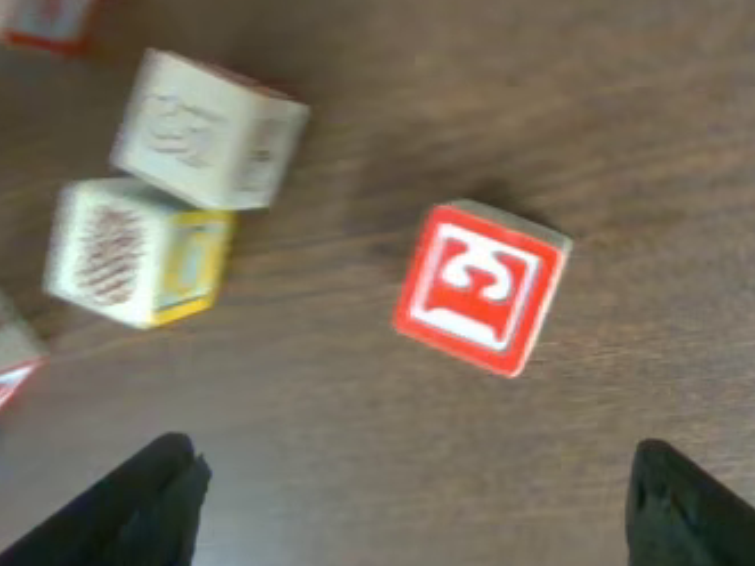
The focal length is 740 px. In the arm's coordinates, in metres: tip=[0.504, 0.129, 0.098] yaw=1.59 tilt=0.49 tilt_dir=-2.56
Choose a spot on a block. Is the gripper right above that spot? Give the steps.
Block: pixel (489, 263)
Spot straight below the gripper: (496, 357)
Offset right in the image ≈ -0.002 m
Offset up in the image ≈ 0.021 m
Image right, in the arm's axes = (cos(yaw), sin(yaw)) = (cos(1.59), sin(1.59)) = (-0.019, 1.000)
Image up, in the arm's axes = (-sin(yaw), cos(yaw)) = (-1.000, -0.019)
Move = offset right * image right + offset up * image up = -0.002 * (-0.019, 1.000) + 0.021 * (-1.000, -0.019) = (-0.021, -0.002) m
New position = tip + move = (0.504, 0.129) + (-0.021, -0.002) = (0.483, 0.127) m
Distance to move = sqrt((-0.021)^2 + (-0.002)^2) = 0.021 m
Lined up (within 0.02 m)? 0.021 >= 0.02, so no
